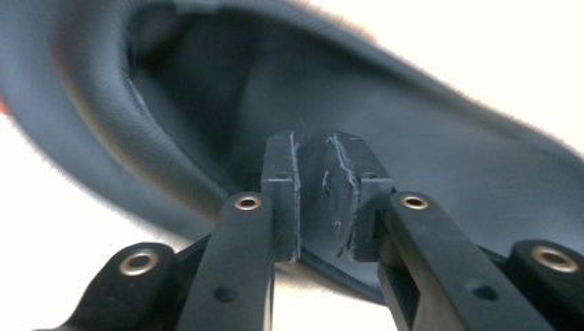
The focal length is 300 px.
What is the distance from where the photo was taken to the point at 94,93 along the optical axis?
4.31 inches

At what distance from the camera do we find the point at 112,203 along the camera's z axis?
15.0 centimetres

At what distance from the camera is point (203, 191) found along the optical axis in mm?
116

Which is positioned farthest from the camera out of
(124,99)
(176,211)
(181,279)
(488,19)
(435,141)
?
(488,19)

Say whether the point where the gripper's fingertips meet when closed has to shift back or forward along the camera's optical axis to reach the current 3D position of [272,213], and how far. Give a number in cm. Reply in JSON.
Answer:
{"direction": "back", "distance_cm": 3.6}

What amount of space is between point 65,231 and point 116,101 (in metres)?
0.084

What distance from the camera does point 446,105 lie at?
17.7 centimetres

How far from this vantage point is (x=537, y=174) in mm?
183

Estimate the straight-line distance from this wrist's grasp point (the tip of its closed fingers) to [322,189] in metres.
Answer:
0.049

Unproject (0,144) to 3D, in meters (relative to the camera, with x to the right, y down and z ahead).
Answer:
(-0.152, -0.011, 0.155)

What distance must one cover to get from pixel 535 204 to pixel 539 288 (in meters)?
0.163

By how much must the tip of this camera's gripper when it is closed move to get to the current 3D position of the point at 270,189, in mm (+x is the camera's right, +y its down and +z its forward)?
(-16, 5, -27)

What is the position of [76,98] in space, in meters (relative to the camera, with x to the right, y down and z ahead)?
(-0.082, -0.026, 0.113)

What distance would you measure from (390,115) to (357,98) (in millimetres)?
22

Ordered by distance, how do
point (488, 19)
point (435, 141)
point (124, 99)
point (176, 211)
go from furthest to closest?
point (488, 19) → point (435, 141) → point (176, 211) → point (124, 99)

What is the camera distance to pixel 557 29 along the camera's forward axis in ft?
0.673

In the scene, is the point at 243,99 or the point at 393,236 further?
the point at 243,99

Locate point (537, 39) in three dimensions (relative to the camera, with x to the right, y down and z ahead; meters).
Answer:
(0.167, -0.086, 0.202)

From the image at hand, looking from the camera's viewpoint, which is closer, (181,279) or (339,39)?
(181,279)

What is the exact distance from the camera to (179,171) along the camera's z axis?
11.2cm

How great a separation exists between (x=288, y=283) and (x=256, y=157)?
0.067 m

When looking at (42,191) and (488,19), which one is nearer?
(42,191)

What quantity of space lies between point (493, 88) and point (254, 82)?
15.2cm

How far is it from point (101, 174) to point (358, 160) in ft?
0.409

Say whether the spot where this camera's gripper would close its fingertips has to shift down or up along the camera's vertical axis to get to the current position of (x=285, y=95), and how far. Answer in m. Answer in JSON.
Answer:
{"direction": "up", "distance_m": 0.040}

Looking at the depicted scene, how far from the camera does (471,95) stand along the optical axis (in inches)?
7.34

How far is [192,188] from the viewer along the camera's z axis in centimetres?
11.5
